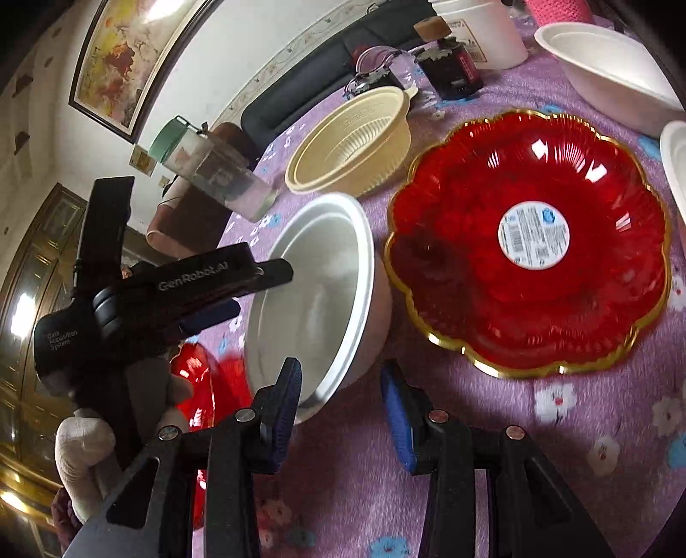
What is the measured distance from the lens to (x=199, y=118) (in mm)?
1412

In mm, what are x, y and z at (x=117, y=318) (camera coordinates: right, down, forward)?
(-94, 9, 82)

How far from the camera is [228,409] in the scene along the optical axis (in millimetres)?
178

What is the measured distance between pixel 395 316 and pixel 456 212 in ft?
0.252

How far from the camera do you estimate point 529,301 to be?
0.105 meters

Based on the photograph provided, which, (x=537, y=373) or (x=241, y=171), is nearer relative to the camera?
(x=537, y=373)

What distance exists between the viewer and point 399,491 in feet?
0.345

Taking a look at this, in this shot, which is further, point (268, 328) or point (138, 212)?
point (138, 212)

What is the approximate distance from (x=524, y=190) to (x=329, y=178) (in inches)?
5.55

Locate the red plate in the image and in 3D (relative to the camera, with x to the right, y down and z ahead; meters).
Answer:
(532, 326), at (0.091, 0.014, 0.099)

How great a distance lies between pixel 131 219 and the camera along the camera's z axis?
2.412m

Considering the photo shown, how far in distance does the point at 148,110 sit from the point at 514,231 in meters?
2.382

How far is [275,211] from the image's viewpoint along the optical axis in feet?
1.162

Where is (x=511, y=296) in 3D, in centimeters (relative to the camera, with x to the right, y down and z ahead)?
(8.7, 0.0, 11.3)

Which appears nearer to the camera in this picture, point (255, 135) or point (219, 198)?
point (219, 198)

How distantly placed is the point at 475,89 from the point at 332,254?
22.9 centimetres

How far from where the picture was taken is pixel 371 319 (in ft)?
0.377

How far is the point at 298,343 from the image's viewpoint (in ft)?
0.620
